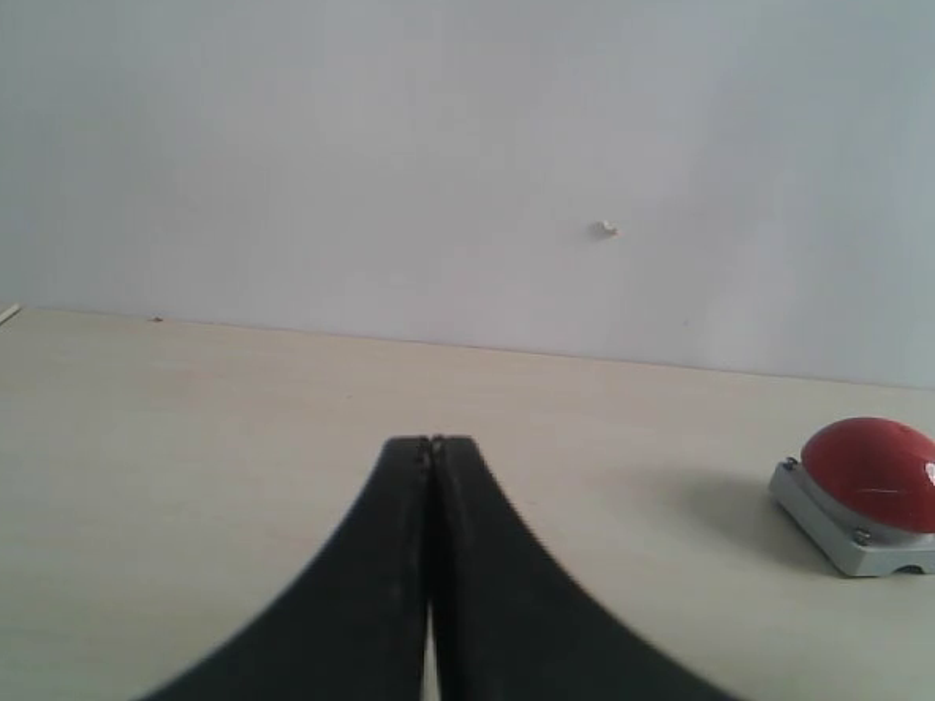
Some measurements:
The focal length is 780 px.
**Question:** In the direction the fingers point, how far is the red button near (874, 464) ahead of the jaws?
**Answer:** 29.5 cm

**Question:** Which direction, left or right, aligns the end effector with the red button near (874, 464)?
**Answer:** right

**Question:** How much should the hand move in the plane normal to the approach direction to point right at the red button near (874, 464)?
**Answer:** right by 26.1 cm, down by 18.8 cm

